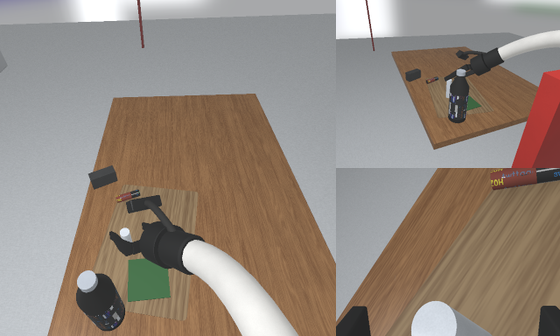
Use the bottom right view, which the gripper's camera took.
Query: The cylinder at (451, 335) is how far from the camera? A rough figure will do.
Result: 9 cm.
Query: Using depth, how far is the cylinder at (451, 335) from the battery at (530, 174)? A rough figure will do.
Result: 17 cm.
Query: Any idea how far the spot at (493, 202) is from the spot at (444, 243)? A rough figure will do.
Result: 7 cm.
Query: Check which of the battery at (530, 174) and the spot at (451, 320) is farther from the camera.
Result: The battery at (530, 174).
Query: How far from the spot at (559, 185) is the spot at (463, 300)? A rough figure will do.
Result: 14 cm.
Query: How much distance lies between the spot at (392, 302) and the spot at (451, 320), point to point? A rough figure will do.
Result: 14 cm.
